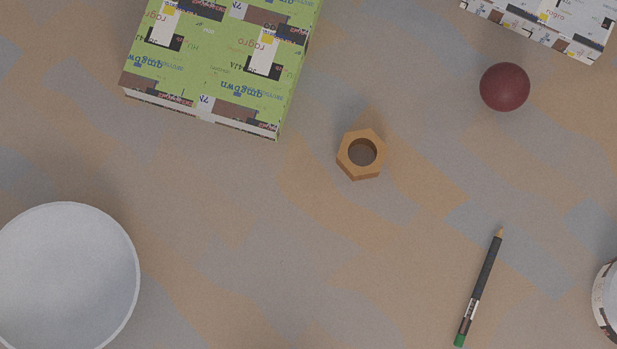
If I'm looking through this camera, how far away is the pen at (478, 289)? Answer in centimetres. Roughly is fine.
approx. 69cm
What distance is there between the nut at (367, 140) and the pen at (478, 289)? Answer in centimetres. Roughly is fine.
approx. 15cm
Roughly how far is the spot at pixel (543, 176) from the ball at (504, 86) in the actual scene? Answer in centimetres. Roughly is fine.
approx. 9cm
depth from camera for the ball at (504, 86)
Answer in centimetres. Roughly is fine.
approx. 70cm
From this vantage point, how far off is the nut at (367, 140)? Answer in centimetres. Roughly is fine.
approx. 71cm
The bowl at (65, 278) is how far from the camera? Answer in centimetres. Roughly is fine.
approx. 70cm
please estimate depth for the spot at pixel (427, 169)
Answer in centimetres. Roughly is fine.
approx. 72cm
